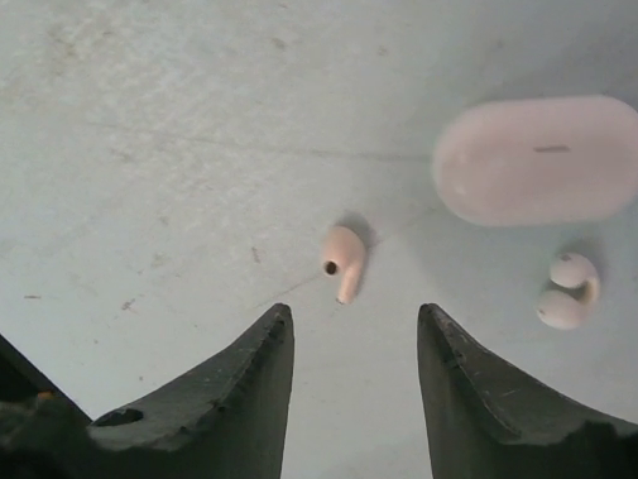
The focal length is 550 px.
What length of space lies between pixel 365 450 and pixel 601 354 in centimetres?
10.9

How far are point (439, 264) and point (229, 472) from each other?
14.1cm

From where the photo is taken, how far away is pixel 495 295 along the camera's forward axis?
20.3 cm

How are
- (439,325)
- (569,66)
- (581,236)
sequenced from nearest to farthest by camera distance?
1. (439,325)
2. (569,66)
3. (581,236)

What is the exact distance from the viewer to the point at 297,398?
232 mm

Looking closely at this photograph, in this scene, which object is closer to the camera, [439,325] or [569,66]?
[439,325]

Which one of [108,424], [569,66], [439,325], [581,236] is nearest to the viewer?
[108,424]

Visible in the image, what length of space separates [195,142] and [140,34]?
3.7cm

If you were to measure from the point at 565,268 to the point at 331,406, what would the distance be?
0.112m

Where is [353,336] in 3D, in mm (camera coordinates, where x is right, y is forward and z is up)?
(14, 217, -39)

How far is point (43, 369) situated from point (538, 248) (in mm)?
211

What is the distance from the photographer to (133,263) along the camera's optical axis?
0.702 ft

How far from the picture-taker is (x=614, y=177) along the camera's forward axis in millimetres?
157

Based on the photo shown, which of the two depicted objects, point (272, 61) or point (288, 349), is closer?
point (288, 349)

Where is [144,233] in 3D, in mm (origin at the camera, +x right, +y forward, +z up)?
(-65, 208, 2)

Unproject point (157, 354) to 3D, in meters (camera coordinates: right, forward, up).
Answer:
(-0.067, 0.231, -0.048)

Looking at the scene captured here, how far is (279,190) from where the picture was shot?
196 mm

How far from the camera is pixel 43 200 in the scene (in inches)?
8.17

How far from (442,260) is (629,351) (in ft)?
0.282

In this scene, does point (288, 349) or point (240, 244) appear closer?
point (288, 349)

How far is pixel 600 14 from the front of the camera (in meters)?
0.161

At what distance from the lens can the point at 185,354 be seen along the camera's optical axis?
0.229m

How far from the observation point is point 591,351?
0.684ft
